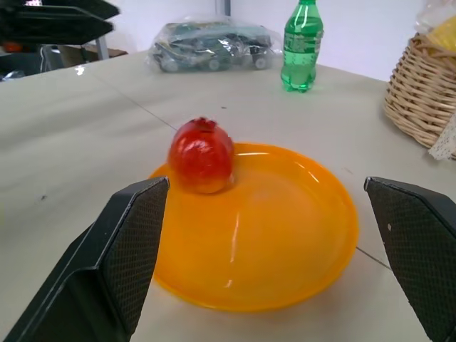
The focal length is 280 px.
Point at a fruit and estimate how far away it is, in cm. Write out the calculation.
Position in the image: (201, 151)
Opposite edges: (199, 192), (201, 117)
Span in the image = √((201 − 199)² + (192 − 117)²) = 75 px
Actual span ≈ 7.8 cm
Distance = focal length × actual span ÷ span in the image = 280 × 7.8 ÷ 75 = 29.1 cm
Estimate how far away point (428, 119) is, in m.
0.338
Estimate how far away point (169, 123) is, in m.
0.447
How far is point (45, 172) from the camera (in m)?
0.344
